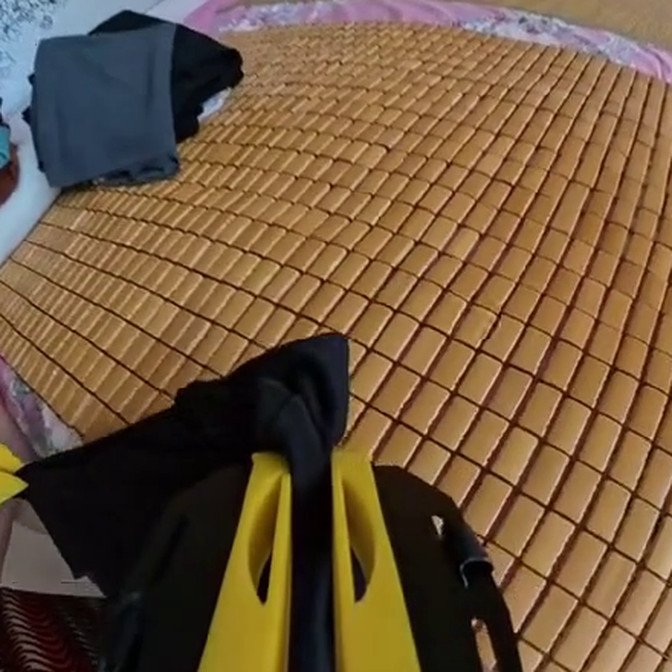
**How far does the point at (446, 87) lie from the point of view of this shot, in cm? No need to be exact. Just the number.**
48

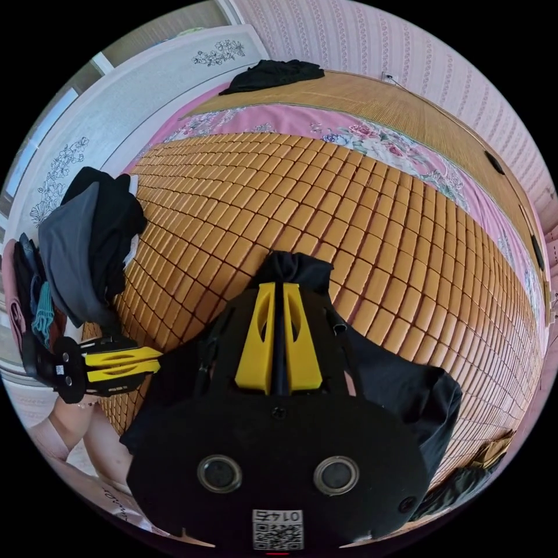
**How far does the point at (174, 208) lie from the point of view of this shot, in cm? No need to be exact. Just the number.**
23

